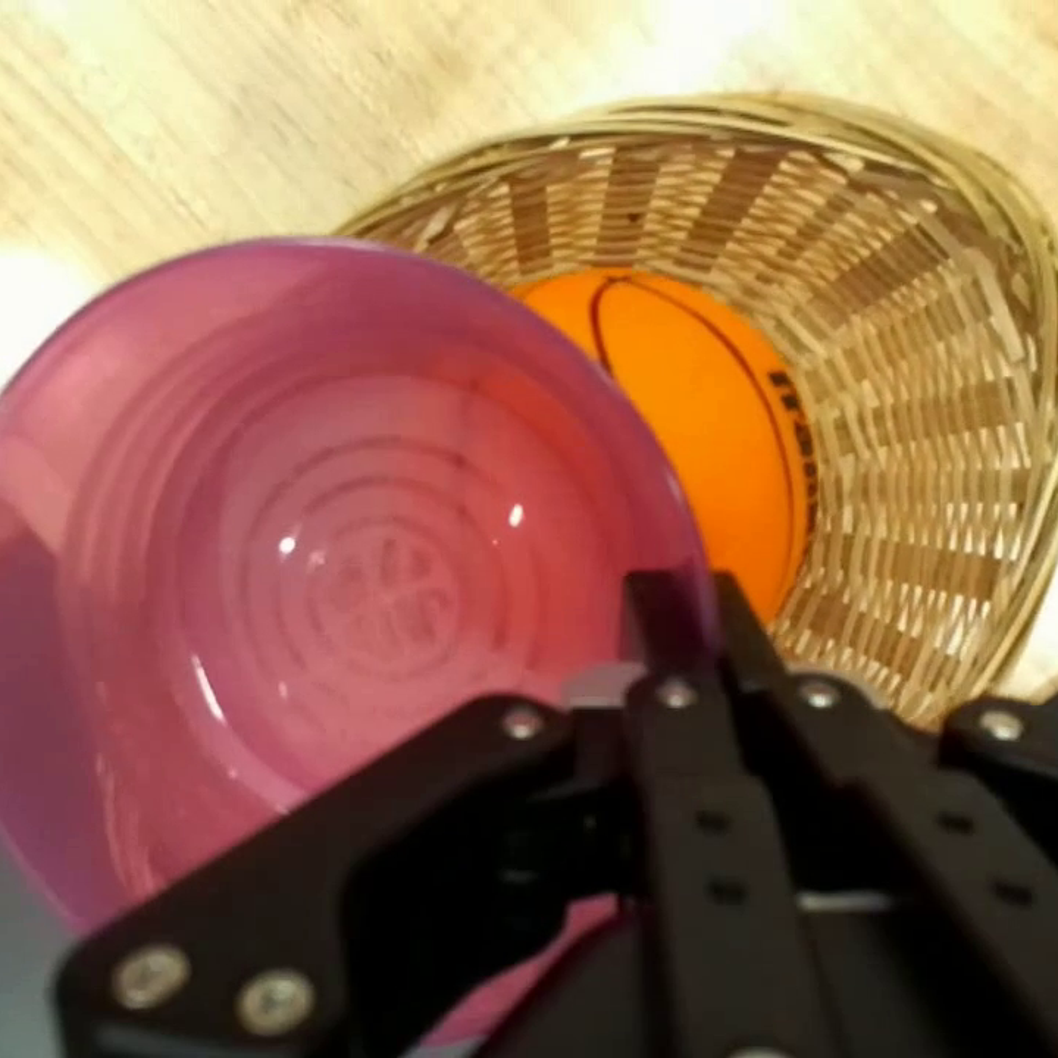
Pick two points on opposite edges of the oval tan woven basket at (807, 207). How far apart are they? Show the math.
True size ≈ 12.3 cm
Edges: (582, 115), (1054, 563)
Size in the image = sqrt((1054 - 582)^2 + (563 - 115)^2) = 651 px
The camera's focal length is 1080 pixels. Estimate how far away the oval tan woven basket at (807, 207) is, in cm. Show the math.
Depth = focal length * true size / size in the image = 1080 * 12.3 / 651 = 20.4 cm
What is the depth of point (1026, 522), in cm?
20.5
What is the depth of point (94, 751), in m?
0.189
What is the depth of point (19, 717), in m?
0.184
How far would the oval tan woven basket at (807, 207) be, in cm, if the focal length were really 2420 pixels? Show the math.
Depth = focal length * true size / size in the image = 2420 * 12.3 / 651 = 45.7 cm
